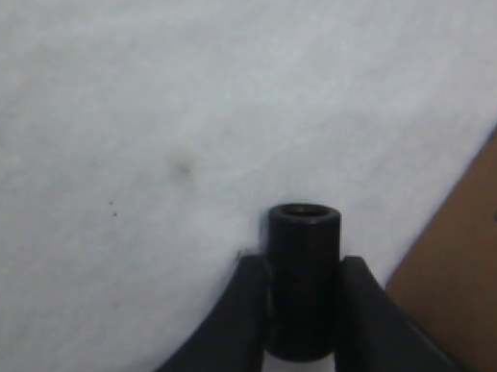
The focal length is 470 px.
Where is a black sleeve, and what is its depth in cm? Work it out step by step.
Position in the image: (304, 279)
Edge pixels: (295, 360), (304, 203)
Span in the image = √((304 - 295)² + (360 - 203)²) = 157 px
Real span ≈ 3.6 cm
Distance from the camera = focal length · real span / span in the image = 470 · 3.6 / 157 = 10.8 cm
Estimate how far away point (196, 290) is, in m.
0.118
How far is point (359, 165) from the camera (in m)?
0.126
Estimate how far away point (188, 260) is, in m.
0.116
